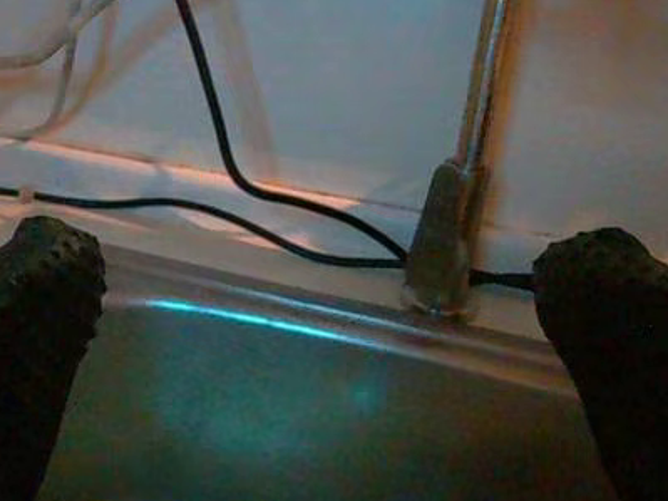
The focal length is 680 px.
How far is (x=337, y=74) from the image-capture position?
1.305 ft

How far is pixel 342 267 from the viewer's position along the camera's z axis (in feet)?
1.42

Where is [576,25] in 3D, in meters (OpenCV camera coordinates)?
(0.131, -0.121, 0.363)

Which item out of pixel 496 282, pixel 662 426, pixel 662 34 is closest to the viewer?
pixel 662 426

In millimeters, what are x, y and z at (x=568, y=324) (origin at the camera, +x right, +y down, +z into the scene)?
(33, 10, 99)

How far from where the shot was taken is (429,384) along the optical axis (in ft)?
1.19

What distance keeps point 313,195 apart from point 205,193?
0.08 m

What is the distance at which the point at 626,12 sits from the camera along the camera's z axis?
356 mm

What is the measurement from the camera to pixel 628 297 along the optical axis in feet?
0.29

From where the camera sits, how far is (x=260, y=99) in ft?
1.36

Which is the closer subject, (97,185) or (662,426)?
(662,426)

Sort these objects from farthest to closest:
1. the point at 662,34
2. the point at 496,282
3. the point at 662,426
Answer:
the point at 496,282 → the point at 662,34 → the point at 662,426

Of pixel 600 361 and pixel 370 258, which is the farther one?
pixel 370 258

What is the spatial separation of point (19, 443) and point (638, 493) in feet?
0.23

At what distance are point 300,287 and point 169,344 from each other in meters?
0.08

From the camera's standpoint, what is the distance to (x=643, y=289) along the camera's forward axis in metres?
0.09

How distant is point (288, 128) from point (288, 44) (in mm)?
53

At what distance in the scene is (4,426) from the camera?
70 mm

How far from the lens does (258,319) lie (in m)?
0.37

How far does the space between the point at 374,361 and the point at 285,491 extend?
9.9cm

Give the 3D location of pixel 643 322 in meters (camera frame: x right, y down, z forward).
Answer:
(0.037, 0.009, 0.085)

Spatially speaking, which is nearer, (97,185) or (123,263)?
(123,263)

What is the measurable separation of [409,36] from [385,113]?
0.05 m
